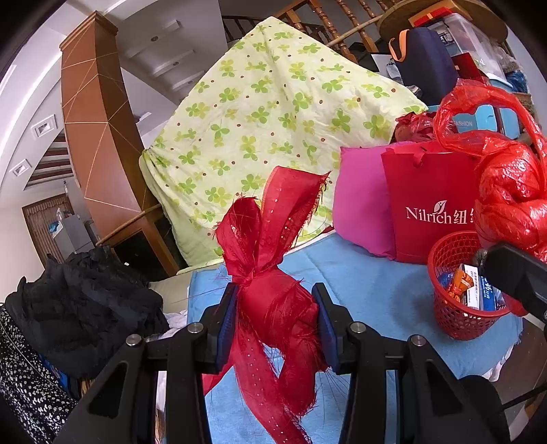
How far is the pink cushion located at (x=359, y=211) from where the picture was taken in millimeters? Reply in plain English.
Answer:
Approximately 633 millimetres.
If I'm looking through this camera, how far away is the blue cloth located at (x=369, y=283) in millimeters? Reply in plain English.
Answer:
It's roughly 531 millimetres from the lens.
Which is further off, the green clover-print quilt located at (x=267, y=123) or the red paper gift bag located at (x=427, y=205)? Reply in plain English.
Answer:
The green clover-print quilt is farther.
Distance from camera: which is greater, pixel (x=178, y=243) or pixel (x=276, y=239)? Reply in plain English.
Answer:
Looks like pixel (x=178, y=243).
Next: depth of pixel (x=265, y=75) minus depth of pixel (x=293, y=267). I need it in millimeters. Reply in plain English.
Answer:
Pixel (x=265, y=75) sits 177 millimetres further back.
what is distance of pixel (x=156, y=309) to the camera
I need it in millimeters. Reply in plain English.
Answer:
Pixel (x=156, y=309) sits about 728 millimetres away.
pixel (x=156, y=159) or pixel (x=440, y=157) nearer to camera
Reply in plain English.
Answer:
Pixel (x=440, y=157), by the look of it.
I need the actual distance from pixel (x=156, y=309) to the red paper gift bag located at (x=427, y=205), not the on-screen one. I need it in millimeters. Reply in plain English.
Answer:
Around 978 millimetres.
